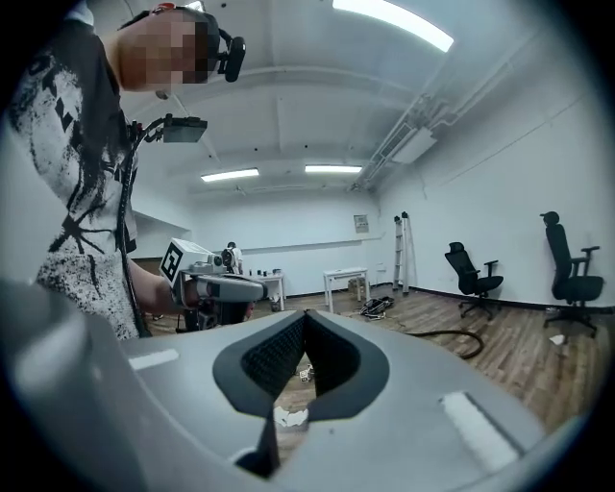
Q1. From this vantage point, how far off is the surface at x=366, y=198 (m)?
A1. 4.137 meters

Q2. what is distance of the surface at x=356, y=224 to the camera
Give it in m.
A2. 4.021 meters

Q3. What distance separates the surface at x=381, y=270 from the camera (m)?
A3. 3.990 meters

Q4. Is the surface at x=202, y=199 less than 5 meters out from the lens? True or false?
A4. True

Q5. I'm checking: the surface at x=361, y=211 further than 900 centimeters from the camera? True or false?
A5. False

